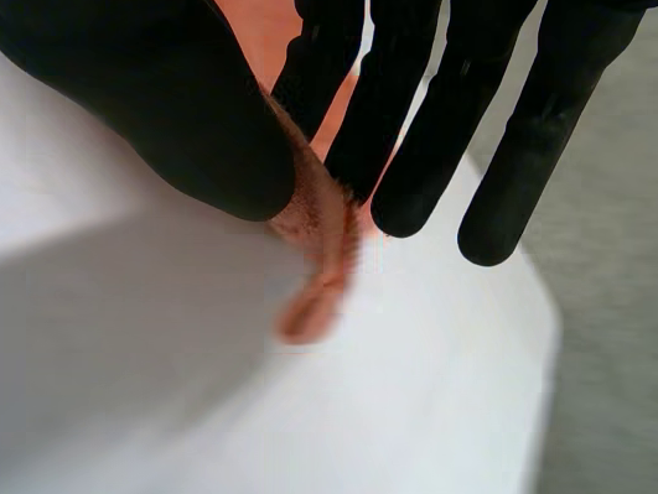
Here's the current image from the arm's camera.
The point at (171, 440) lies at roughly 202 mm from the camera.
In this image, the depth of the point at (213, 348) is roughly 236 mm.
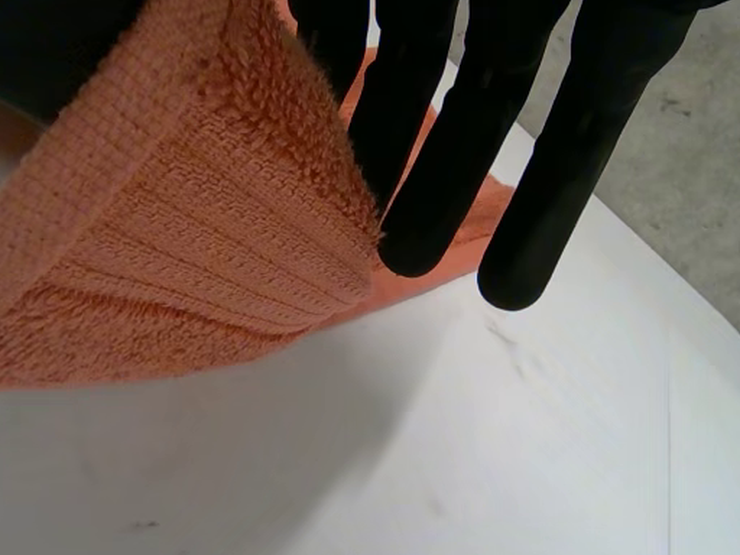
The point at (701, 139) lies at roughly 560 mm from the camera.
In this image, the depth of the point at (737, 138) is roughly 548 mm.
